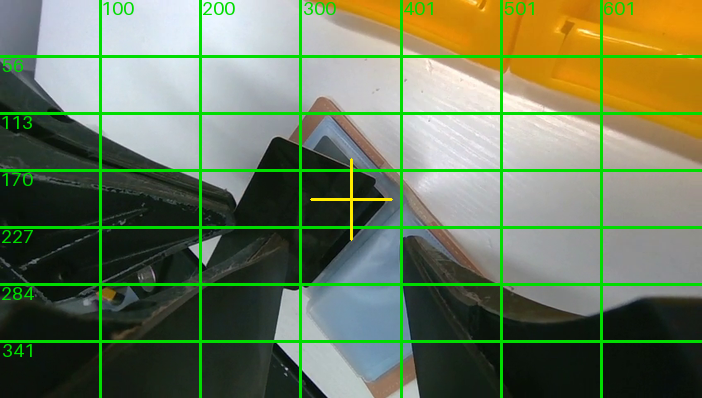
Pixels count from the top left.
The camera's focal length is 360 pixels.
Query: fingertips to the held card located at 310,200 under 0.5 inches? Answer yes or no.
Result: No
